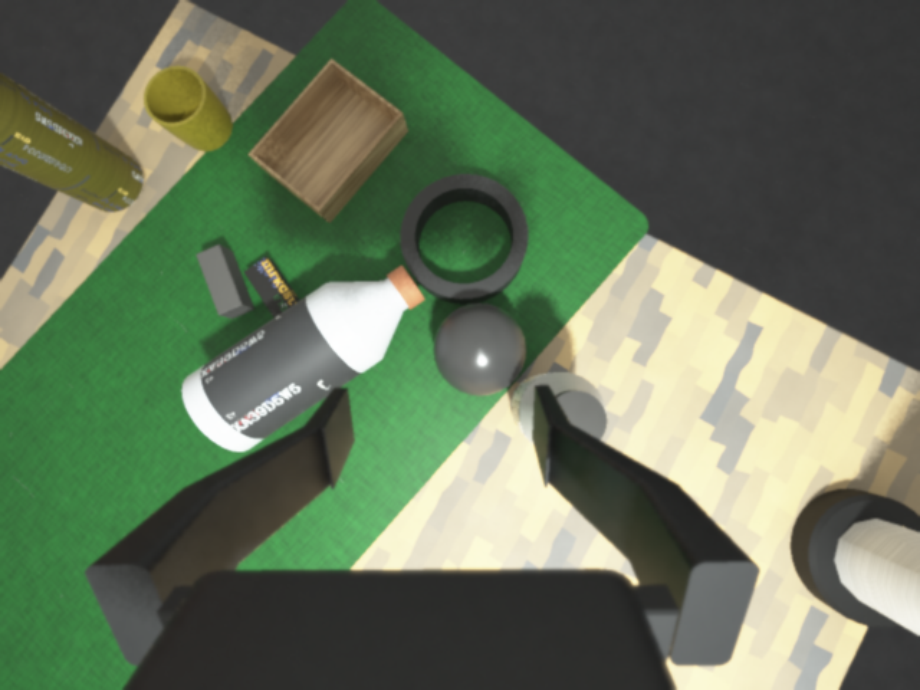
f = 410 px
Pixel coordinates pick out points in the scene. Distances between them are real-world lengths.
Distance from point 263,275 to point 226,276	2.8 centimeters
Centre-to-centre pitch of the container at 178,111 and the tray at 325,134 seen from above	11.7 centimeters
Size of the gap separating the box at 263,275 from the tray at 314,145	5.5 centimeters
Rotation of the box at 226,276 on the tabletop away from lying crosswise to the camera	67°
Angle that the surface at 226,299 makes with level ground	0°
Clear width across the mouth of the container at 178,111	4.5 centimeters
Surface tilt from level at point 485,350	8°
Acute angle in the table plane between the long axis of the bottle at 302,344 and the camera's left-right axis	34°
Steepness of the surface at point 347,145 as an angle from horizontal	0°
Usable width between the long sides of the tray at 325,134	7.2 centimeters
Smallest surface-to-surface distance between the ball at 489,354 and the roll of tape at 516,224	0.8 centimeters
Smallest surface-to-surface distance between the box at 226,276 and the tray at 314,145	7.0 centimeters
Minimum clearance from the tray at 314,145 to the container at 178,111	4.1 centimeters
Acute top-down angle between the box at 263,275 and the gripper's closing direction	55°
